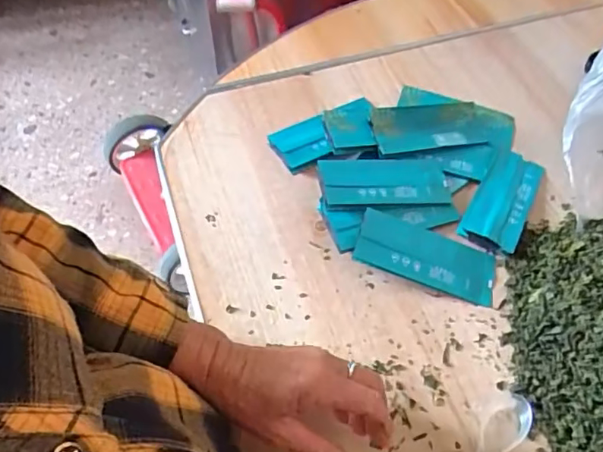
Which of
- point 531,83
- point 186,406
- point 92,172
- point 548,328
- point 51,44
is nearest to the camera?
point 186,406

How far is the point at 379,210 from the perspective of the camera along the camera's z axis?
530mm

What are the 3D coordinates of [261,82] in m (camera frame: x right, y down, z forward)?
(-0.048, -0.174, 0.660)

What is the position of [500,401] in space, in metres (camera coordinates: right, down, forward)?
(0.165, 0.145, 0.451)

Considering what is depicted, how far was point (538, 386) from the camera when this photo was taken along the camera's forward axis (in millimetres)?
454

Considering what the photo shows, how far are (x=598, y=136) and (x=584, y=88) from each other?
2.52 inches

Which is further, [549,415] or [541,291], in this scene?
[541,291]

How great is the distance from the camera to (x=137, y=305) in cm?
37.3

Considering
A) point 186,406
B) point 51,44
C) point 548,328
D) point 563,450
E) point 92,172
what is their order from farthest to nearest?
1. point 51,44
2. point 92,172
3. point 548,328
4. point 563,450
5. point 186,406

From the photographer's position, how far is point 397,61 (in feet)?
2.329

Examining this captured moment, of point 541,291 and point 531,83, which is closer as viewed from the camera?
point 541,291

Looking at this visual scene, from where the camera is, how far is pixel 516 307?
1.632 ft

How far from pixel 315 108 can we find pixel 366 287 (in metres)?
0.242

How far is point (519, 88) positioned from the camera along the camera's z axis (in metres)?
0.786

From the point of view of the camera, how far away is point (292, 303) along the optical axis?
0.503 metres

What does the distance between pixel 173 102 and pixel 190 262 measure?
127.1cm

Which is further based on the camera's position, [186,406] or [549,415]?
[549,415]

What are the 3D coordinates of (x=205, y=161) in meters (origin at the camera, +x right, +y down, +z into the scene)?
(-0.105, -0.070, 0.597)

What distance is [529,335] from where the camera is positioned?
0.478 m

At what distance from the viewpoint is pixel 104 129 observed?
1.634 m

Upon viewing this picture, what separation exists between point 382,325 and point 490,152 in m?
0.243

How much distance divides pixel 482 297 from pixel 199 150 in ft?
1.095

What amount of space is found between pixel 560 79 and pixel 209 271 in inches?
23.05
